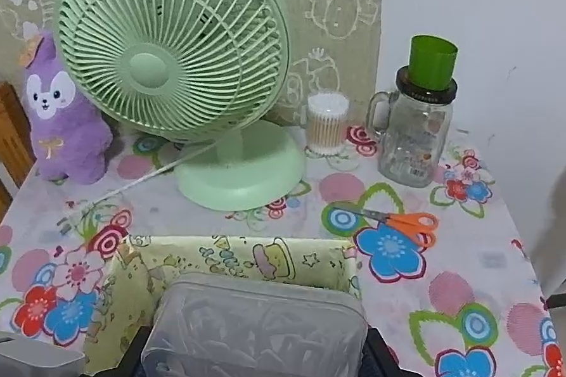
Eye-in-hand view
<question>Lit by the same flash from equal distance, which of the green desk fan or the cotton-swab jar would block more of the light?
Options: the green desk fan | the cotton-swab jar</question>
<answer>the green desk fan</answer>
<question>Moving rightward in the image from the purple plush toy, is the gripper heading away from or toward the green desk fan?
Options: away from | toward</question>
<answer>toward</answer>
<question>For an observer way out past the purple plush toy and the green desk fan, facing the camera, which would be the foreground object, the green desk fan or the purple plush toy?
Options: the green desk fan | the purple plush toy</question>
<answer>the purple plush toy</answer>
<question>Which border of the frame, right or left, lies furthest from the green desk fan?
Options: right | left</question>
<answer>right</answer>
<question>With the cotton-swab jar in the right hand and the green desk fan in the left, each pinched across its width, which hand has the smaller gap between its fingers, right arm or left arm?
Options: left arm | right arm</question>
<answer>right arm</answer>
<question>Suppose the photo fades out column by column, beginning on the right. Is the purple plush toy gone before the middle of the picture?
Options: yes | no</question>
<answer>no</answer>
